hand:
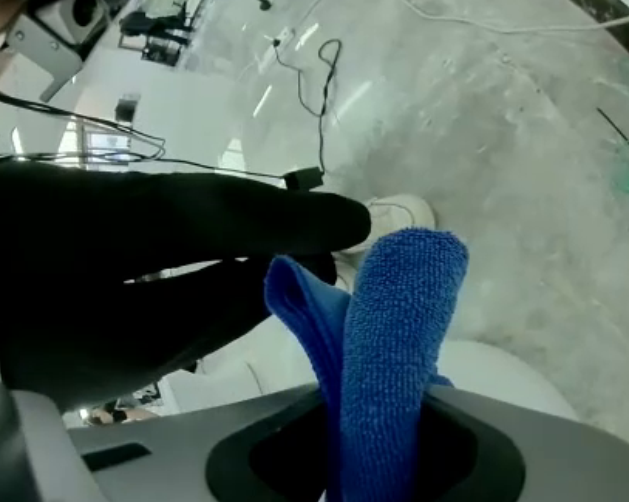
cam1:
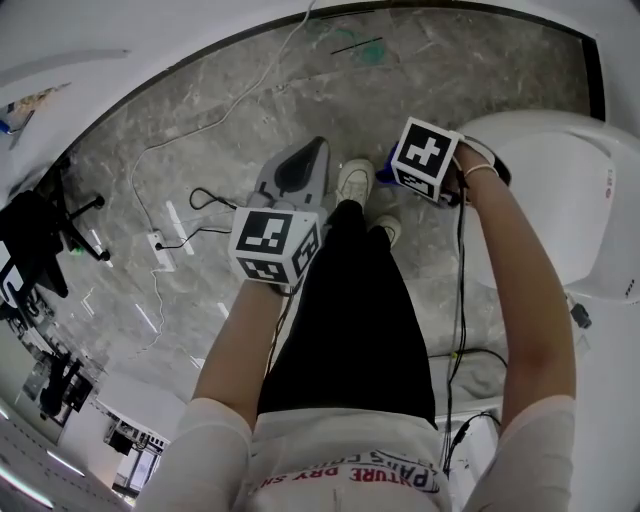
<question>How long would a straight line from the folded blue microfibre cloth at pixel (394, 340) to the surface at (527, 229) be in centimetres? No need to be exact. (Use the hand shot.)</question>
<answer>39 centimetres</answer>
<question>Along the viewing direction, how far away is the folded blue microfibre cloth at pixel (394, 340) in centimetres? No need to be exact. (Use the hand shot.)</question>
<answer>7 centimetres</answer>
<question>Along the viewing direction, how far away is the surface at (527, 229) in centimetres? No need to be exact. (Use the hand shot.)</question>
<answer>29 centimetres</answer>
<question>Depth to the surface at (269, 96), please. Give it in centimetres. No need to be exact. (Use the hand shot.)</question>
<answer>97 centimetres</answer>
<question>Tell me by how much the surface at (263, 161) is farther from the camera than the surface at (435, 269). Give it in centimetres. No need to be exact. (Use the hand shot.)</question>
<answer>91 centimetres</answer>
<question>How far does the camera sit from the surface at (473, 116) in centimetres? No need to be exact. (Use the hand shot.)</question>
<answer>35 centimetres</answer>
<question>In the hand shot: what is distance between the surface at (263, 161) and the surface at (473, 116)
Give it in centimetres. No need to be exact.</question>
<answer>82 centimetres</answer>
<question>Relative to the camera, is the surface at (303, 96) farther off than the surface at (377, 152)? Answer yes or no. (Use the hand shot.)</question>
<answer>Yes</answer>
